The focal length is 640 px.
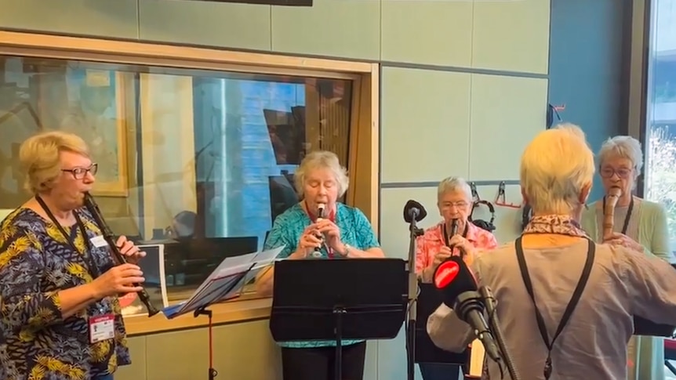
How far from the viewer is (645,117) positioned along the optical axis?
4.44m

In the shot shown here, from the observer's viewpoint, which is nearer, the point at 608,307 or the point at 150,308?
the point at 608,307

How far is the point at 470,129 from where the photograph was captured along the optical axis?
3.85 metres

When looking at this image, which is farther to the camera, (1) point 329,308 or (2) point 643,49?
(2) point 643,49

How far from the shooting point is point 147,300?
88.0 inches

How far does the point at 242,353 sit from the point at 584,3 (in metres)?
3.20

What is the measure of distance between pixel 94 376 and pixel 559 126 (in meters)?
1.70

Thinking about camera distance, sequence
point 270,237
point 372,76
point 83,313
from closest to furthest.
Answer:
point 83,313
point 270,237
point 372,76

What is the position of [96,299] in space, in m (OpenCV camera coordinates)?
(-0.76, 0.34, 2.02)

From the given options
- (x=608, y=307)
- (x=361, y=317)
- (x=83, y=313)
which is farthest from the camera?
(x=361, y=317)

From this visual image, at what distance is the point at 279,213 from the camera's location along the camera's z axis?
3447 mm

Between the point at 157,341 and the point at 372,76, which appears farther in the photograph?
the point at 372,76

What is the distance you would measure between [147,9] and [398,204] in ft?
5.40

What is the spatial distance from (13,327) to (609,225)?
229 centimetres

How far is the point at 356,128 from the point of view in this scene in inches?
141

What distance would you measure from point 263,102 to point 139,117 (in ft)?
2.13

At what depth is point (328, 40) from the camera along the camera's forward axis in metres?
3.31

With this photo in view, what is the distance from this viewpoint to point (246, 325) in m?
3.13

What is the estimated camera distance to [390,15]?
11.4 feet

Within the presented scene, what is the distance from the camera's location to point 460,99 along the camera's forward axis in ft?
12.4

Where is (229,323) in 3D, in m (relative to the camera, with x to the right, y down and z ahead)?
(-0.52, 0.64, 3.09)

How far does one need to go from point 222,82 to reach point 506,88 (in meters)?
1.77

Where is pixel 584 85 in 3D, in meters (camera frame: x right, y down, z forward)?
(1.68, -0.71, 4.40)
